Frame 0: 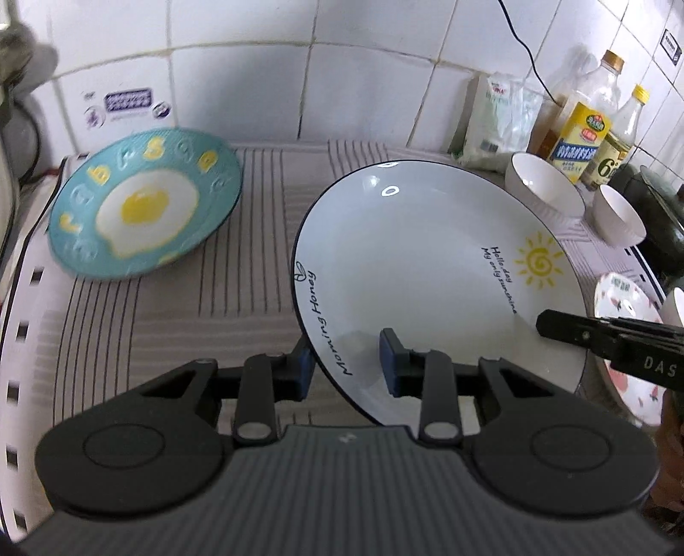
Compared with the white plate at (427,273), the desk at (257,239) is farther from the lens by 6.9 cm.
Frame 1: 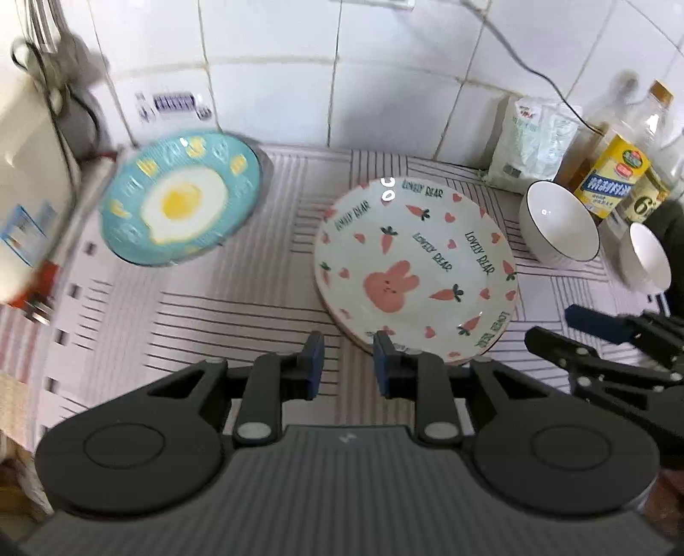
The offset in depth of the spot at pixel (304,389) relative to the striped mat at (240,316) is -18.3 cm.
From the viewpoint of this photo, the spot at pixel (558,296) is 32.3 cm away.
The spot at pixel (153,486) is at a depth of 3.9 cm.
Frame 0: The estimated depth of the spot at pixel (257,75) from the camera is 29.6 cm.
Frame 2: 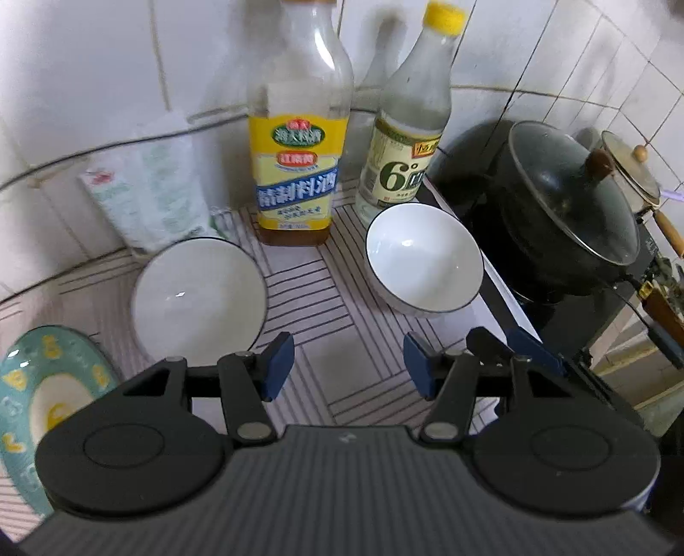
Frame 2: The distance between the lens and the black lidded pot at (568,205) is 29.4 cm.
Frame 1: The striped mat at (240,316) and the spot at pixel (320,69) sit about 28.3 cm from each other.
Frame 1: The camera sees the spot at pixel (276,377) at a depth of 8.6 cm.
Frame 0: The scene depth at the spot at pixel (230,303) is 23.0 cm.
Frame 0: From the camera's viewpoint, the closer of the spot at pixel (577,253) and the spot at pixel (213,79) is the spot at pixel (213,79).
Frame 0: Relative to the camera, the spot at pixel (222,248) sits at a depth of 25.8 cm.
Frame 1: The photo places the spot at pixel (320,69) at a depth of 31.7 cm.
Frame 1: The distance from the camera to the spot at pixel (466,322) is 28.2 cm.
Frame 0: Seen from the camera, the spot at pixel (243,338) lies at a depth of 21.6 cm.
